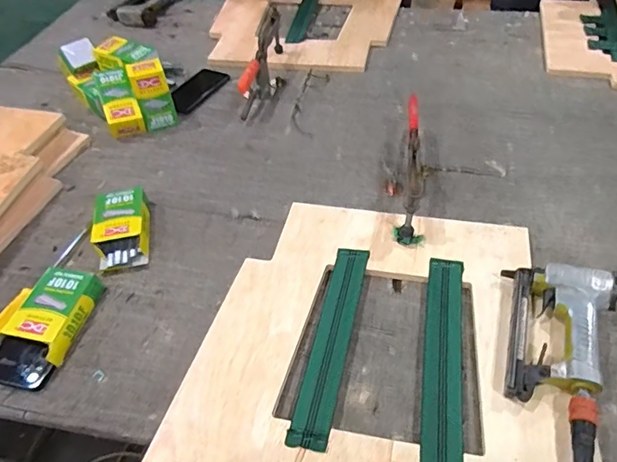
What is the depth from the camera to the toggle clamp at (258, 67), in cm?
101.0
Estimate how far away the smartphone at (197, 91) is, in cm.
103.5
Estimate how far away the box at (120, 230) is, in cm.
75.2
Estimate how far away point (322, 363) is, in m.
0.61
